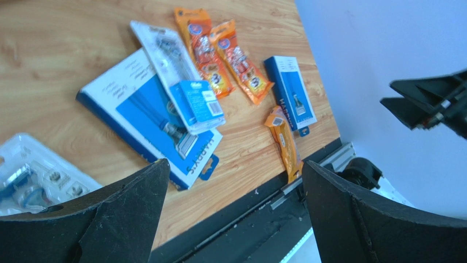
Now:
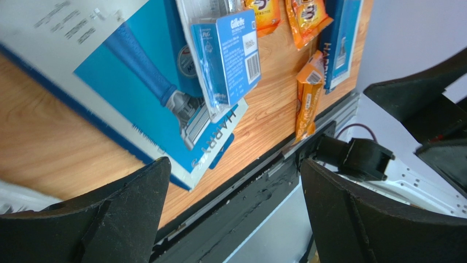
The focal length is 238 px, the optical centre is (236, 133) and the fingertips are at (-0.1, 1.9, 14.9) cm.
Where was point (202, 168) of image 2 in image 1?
[194, 174]
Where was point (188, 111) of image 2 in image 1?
[178, 134]
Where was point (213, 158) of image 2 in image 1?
[202, 168]
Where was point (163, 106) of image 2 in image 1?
[161, 130]
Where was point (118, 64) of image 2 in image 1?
[135, 107]
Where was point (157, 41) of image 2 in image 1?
[154, 98]
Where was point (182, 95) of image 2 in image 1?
[172, 125]
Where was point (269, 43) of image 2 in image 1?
[233, 104]
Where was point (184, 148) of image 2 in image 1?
[178, 157]
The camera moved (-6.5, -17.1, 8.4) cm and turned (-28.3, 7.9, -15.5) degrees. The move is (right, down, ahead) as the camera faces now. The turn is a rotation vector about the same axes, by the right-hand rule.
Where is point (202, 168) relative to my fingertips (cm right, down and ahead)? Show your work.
Same point in image 1: (194, 174)
Lens distortion: small
Without the rotation = (194, 174) rotated by (28.3, -7.9, 15.5) degrees = (162, 35)
Parallax in y = 35 − 168 = -133 px
Pixels from centre = 35 − 133 = -98 px
Depth = (focal length × move down − pixels from centre × move ahead) / parallax = (238 × (-17.1) − (-98) × 8.4) / (-133) = (-4069.8 − (-823.2)) / (-133) = -3246.6 / (-133) = 24.4 cm
Right of the camera = (x − centre x) × depth / focal length = (202 − 236) × 24.4 / 238 = -3.5 cm
Down from the camera = (y − centre y) × depth / focal length = (168 − 133) × 24.4 / 238 = 3.6 cm
From the fingertips = (right, down, depth) − fingertips = (-3.5, 3.6, 24.4) − (-0.1, 1.9, 14.9) = (-3.4, 1.7, 9.5) cm
Between the fingers? no
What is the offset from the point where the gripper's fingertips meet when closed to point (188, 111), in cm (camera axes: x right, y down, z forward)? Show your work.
Same point in image 1: (178, 134)
Lens distortion: small
Without the rotation = (178, 134) rotated by (28.3, -7.9, 15.5) degrees = (150, -21)
Parallax in y = -21 − 111 = -132 px
Pixels from centre = -21 − 133 = -154 px
Depth = (focal length × move down − pixels from centre × move ahead) / parallax = (238 × (-17.1) − (-154) × 8.4) / (-132) = (-4069.8 − (-1293.6)) / (-132) = -2776.2 / (-132) = 21.0 cm
Right of the camera = (x − centre x) × depth / focal length = (188 − 236) × 21.0 / 238 = -4.2 cm
Down from the camera = (y − centre y) × depth / focal length = (111 − 133) × 21.0 / 238 = -1.9 cm
From the fingertips = (right, down, depth) − fingertips = (-4.2, -1.9, 21.0) − (-0.1, 1.9, 14.9) = (-4.1, -3.8, 6.1) cm
Between the fingers? no
